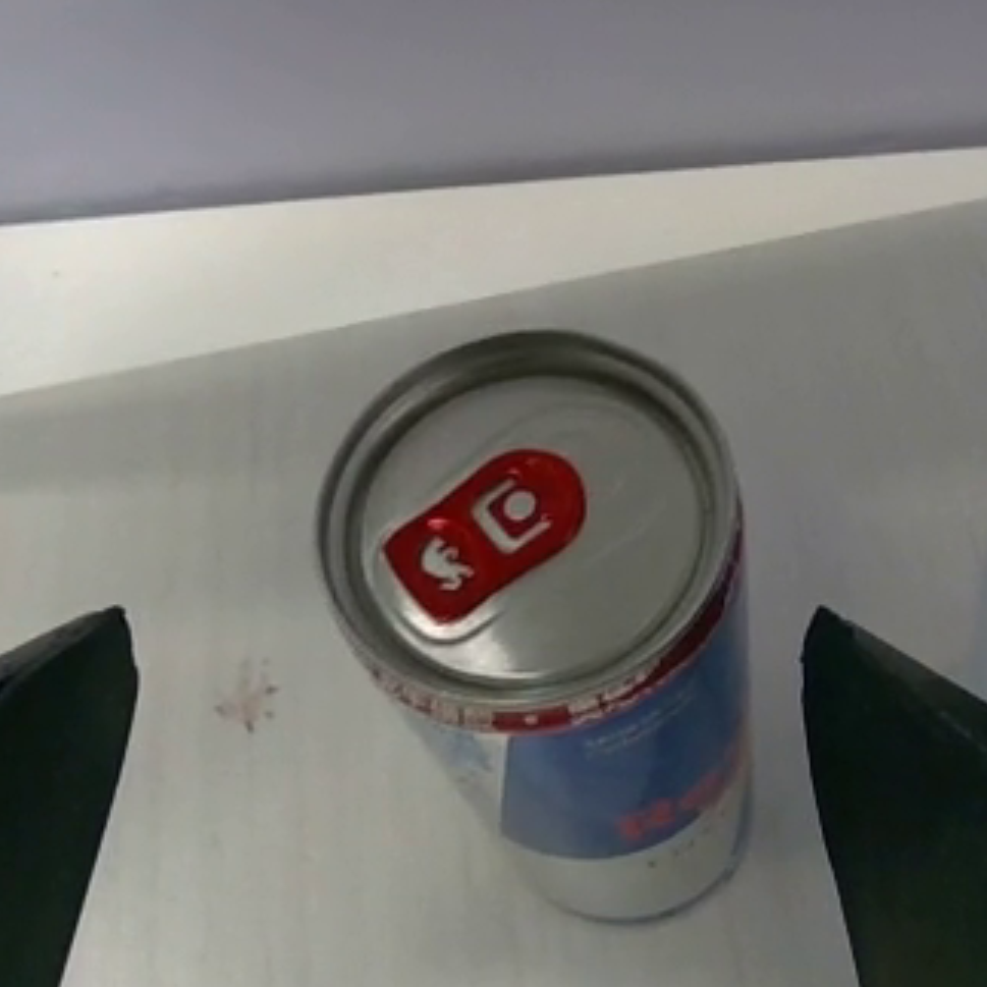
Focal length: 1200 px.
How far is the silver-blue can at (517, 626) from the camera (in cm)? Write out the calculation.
Physical size ≈ 4.8 cm
Edges: (347, 633), (744, 619)
Apparent size = √((744 − 347)² + (633 − 619)²) = 397 px
Depth = focal length × physical size ÷ apparent size = 1200 × 4.8 ÷ 397 = 14.5 cm
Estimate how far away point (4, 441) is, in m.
0.339
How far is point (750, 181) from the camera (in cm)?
41.8
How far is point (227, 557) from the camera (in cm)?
30.6
